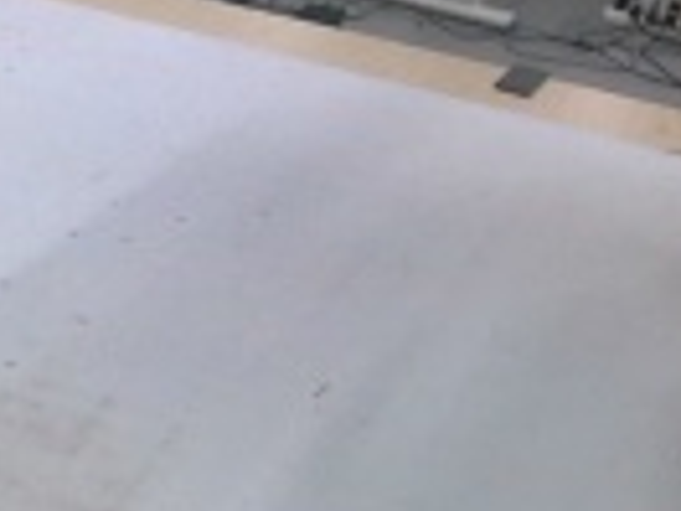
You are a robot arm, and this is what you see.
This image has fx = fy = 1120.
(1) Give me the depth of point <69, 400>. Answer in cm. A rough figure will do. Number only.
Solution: 32
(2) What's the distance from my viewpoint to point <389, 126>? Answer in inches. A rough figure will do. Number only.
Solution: 21
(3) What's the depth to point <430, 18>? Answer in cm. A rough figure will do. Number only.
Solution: 284
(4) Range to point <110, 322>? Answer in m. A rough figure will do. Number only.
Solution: 0.35
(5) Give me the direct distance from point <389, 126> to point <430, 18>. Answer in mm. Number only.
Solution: 2380
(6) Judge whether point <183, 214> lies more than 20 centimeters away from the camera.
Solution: Yes.
